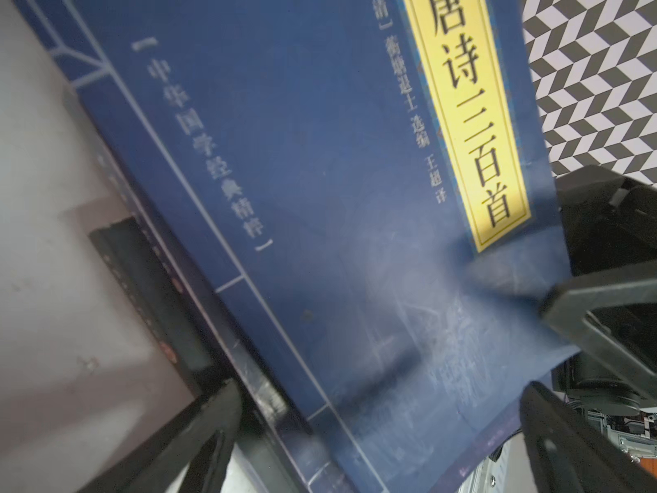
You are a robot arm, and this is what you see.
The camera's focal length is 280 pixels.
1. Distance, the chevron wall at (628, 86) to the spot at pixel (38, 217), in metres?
~0.61 m
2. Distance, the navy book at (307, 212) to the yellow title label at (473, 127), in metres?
~0.07 m
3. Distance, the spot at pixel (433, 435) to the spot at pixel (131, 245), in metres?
~0.13 m
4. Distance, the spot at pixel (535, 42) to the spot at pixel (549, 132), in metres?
~0.13 m
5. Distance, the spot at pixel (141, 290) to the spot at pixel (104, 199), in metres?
~0.03 m
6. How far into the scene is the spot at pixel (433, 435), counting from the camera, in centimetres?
~11 cm
